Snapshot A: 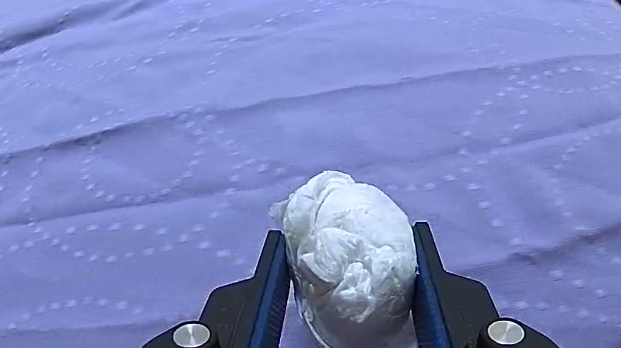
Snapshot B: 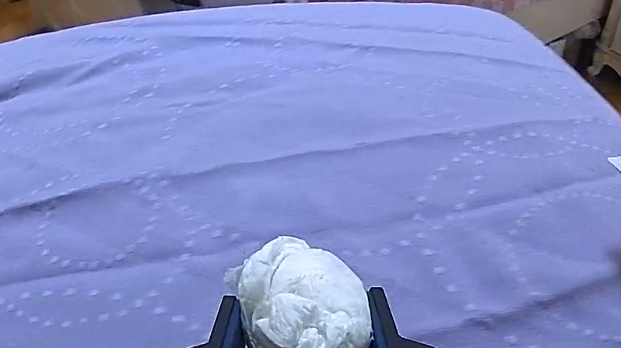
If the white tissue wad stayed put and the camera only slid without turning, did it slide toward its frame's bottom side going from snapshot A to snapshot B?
no
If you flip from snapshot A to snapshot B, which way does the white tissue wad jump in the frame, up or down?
down
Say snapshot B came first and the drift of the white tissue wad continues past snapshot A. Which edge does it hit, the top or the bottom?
the top
